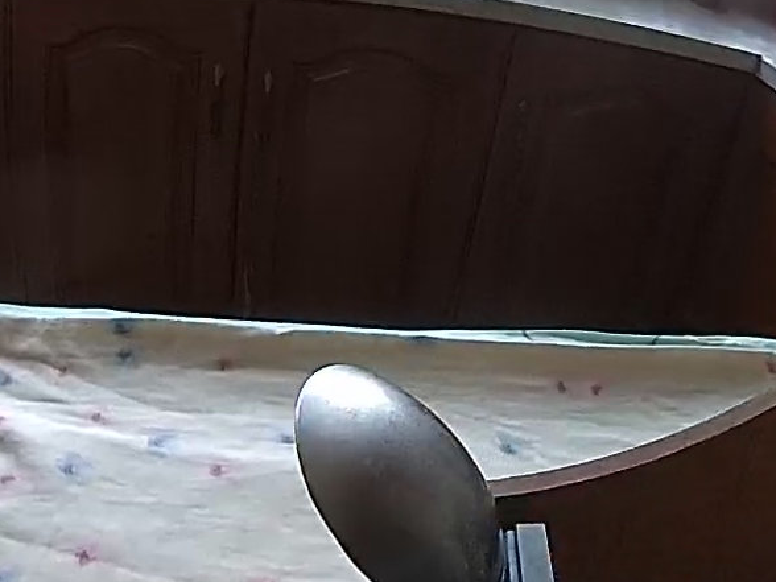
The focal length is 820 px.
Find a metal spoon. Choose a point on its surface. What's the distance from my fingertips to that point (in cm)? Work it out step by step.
Where the fingertips would meet: pixel (483, 555), depth ~ 13.1 cm
Metal spoon: pixel (396, 486), depth ~ 9.4 cm
Forward = object depth - fingertip depth = 9.4 - 13.1 = -3.7 cm
Right of the fingertips ~ -1.0 cm
Down from the fingertips ~ -1.8 cm
Total distance = sqrt(forward**2 + right**2 + down**2) = sqrt((-3.7)**2 + (-1.0)**2 + (-1.8)**2) = 4.2 cm
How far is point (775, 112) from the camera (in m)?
1.030
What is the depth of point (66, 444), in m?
0.304
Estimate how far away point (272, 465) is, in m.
0.321
